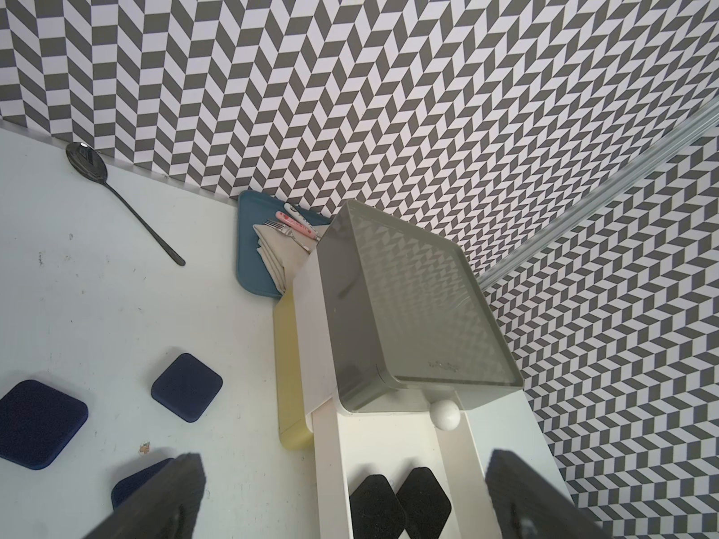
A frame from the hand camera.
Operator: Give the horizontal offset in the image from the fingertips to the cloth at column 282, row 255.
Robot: left: 2.9 inches
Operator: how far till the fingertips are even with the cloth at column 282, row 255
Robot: approx. 15.6 inches
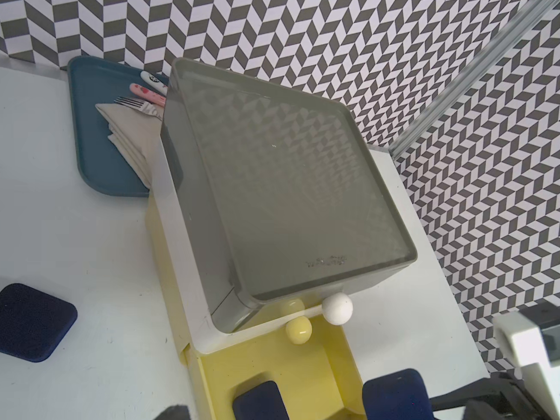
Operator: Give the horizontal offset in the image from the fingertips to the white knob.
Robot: right: 0.9 inches
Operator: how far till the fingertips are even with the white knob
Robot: approx. 6.0 inches
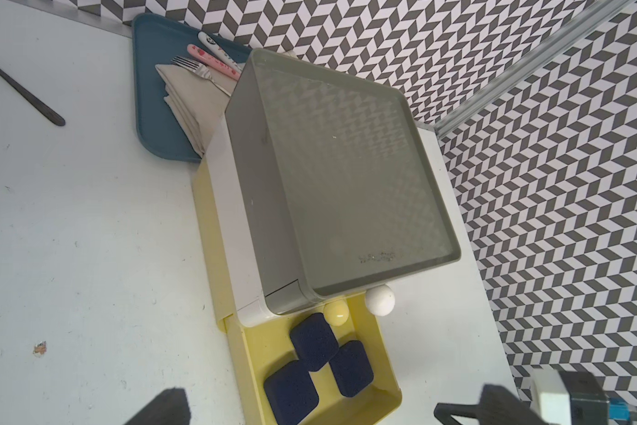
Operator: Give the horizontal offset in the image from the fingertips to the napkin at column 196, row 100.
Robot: left: 6.6 inches
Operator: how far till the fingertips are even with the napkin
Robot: approx. 15.3 inches
